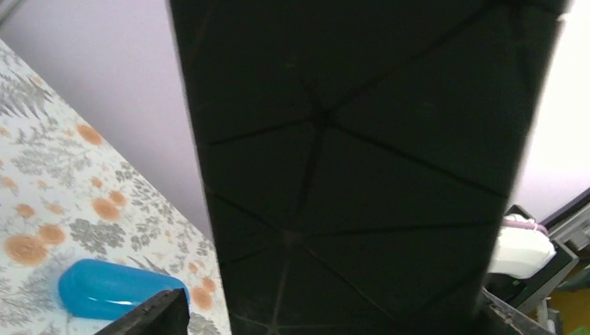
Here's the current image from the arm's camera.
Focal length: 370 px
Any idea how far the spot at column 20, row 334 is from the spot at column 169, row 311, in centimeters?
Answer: 36.5
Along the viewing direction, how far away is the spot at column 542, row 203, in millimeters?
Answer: 716
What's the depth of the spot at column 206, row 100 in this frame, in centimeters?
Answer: 6.2
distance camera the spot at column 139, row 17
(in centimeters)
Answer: 68.2
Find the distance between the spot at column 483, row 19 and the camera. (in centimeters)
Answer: 5.1
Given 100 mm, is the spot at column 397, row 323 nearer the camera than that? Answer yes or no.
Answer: yes
